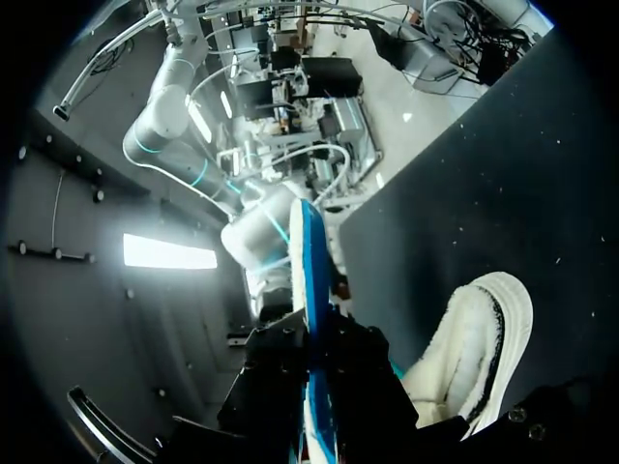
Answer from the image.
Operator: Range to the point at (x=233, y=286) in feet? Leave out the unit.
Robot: 17.9
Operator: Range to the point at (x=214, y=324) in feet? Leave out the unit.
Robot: 13.4
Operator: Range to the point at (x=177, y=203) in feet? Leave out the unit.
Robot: 10.5
